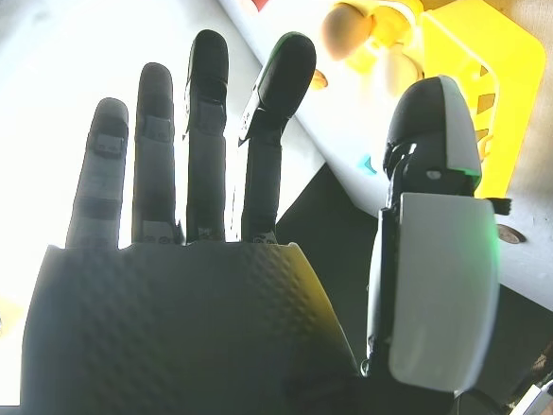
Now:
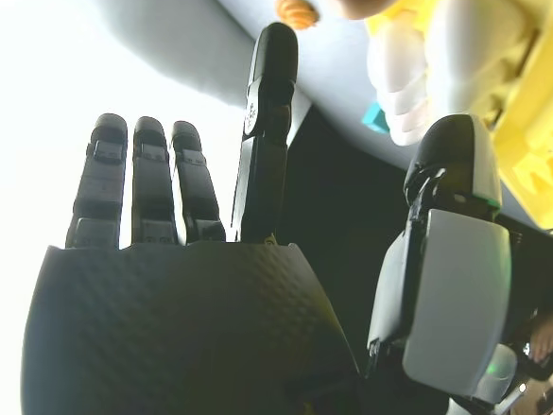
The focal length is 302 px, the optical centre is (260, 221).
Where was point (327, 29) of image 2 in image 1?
[333, 91]
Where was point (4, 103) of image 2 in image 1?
[127, 97]
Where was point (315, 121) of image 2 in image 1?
[325, 175]
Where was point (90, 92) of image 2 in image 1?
[176, 105]
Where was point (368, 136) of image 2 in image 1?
[365, 191]
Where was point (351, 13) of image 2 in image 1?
[330, 58]
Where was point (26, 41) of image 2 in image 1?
[153, 66]
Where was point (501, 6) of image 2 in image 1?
[401, 63]
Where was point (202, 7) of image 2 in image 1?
[257, 73]
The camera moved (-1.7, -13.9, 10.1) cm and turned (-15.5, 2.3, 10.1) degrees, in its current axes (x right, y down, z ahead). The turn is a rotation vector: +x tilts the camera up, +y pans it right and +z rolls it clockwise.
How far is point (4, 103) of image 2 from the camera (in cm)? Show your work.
Same point in image 1: (127, 97)
Lens distortion: too large to triangulate
Estimated depth ≈ 25.0 cm
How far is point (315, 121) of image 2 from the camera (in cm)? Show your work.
Same point in image 1: (325, 175)
Lens distortion: small
With the camera's turn undone = (325, 175) rotated by (15.5, -2.3, -10.1) degrees = (300, 76)
Shift in y = 76 − 121 = -45 px
Pixels from centre = 76 − 221 = -145 px
Depth = (focal length × move down − pixels from centre × move ahead) ÷ shift = (302 × (-13.9) − (-145) × 10.1) ÷ (-45) = (-4197.8 − (-1464.5)) ÷ (-45) = -2733.3 ÷ (-45) = 60.7 cm
